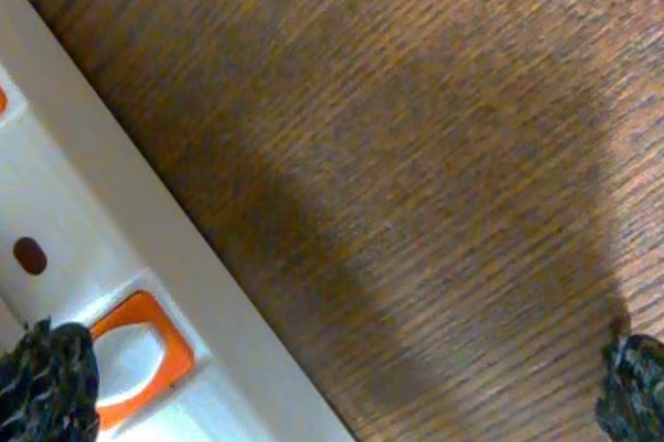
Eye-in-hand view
### If the end effector wanted to touch the white adapter block at (47, 179), how should it shift along each of its own axes, in millimeters? Use a full sentence.
To touch the white adapter block at (47, 179), the robot must shift its gripper 54 mm left, 21 mm up and 19 mm forward.

